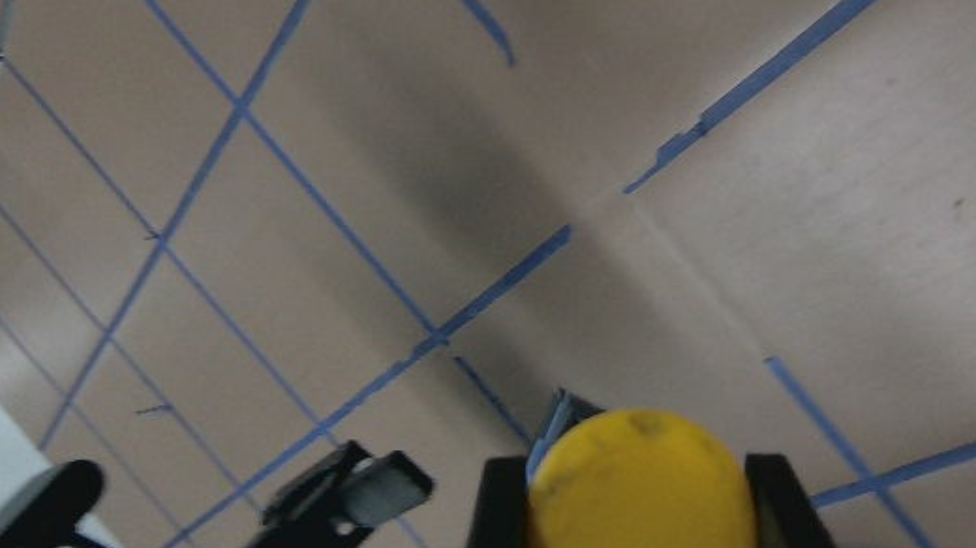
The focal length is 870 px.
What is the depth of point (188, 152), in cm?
75.9
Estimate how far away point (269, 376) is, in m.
0.865
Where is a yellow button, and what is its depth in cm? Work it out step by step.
Pixel: (639, 496)
Opposite edges: (530, 527), (753, 527)
Size in pixels = 753 - 530 = 223 px
True size: about 3.6 cm
Distance from the camera = focal length * true size / size in pixels = 870 * 3.6 / 223 = 14.0 cm
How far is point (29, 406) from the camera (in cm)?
126.6
